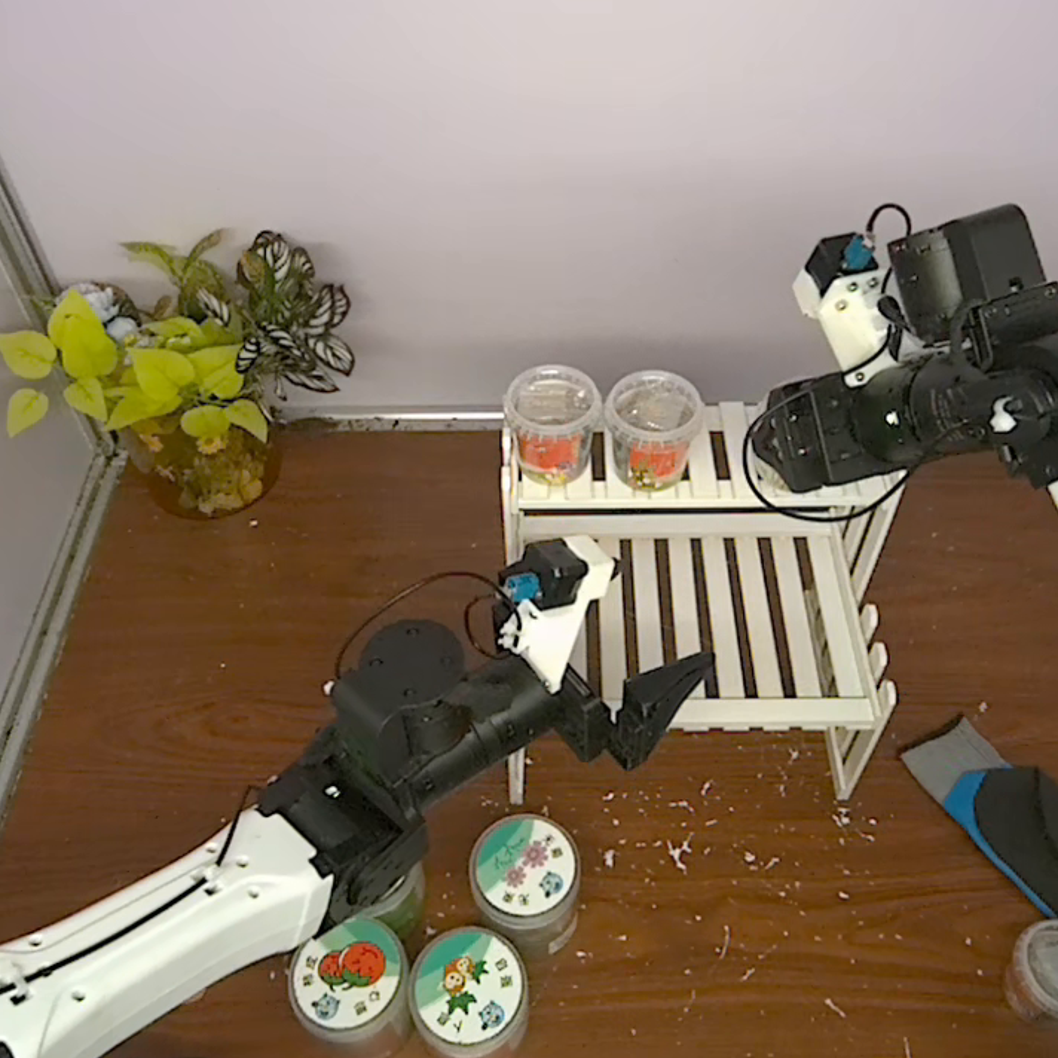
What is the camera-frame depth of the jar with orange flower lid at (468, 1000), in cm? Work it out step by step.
Edge pixels: (407, 1000), (528, 1000)
Real span: about 8.5 cm
Span in the image = 528 - 407 = 121 px
Focal length: about 1080 px
Distance from the camera = focal length * real span / span in the image = 1080 * 8.5 / 121 = 75.9 cm
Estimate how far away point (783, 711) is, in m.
0.86
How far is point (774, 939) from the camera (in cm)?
86.7
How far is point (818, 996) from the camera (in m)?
0.83
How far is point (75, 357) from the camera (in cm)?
96.9
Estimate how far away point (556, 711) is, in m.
0.66
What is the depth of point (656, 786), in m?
0.94
